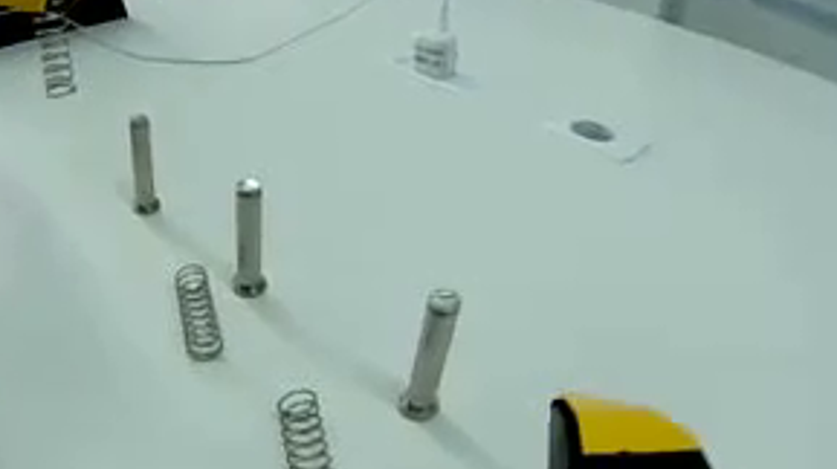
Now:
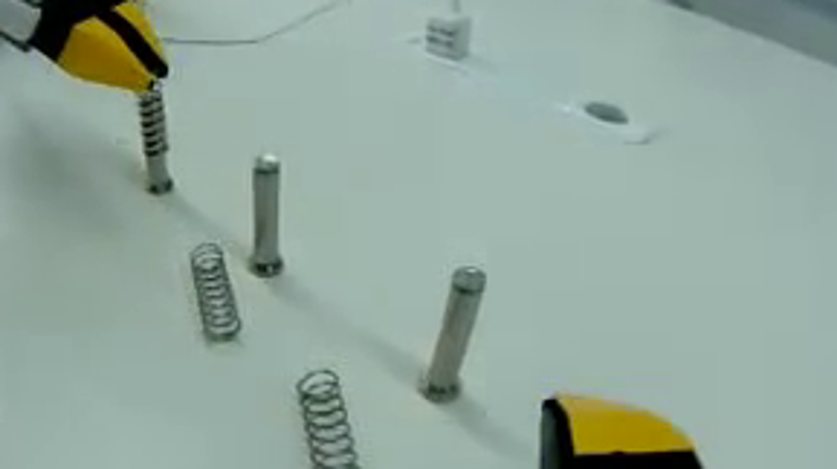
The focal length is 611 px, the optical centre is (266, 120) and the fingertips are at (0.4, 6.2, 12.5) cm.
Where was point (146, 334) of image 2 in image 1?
[130, 352]
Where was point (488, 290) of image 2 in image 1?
[462, 312]
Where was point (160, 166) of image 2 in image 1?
[147, 187]
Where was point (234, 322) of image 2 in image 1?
[217, 342]
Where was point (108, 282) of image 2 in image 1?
[94, 300]
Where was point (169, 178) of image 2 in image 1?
[156, 199]
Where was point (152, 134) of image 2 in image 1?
[139, 156]
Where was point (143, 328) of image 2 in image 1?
[128, 347]
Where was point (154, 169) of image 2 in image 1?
[142, 190]
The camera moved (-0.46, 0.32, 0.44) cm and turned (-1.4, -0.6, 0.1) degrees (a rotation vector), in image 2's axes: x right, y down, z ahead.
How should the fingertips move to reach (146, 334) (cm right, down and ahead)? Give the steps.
In image 1: (130, 352)
Lens distortion: too large to triangulate
Depth by eye ≈ 24.3 cm
Right of the camera ≈ -5.1 cm
Down from the camera ≈ 9.0 cm
From the fingertips = (right, down, depth) - fingertips = (-5.1, 9.0, 24.3) - (0.4, 6.2, 12.5) = (-5.5, 2.8, 11.8) cm
Between the fingers? no
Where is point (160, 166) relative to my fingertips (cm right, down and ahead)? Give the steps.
In image 1: (147, 187)
Lens distortion: small
Corrected for the turn = (147, 187) rotated by (1.4, 0.6, -0.1) degrees = (154, 172)
Shift in x = 154 - 160 = -6 px, too small to triangulate
Depth by eye ≈ 33.9 cm
Right of the camera = (x - centre x) * depth / focal length = (160 - 266) * 33.9 / 611 = -5.9 cm
Down from the camera = (y - centre y) * depth / focal length = (166 - 120) * 33.9 / 611 = 2.6 cm
From the fingertips = (right, down, depth) - fingertips = (-5.9, 2.6, 33.9) - (0.4, 6.2, 12.5) = (-6.3, -3.6, 21.4) cm
Between the fingers? no
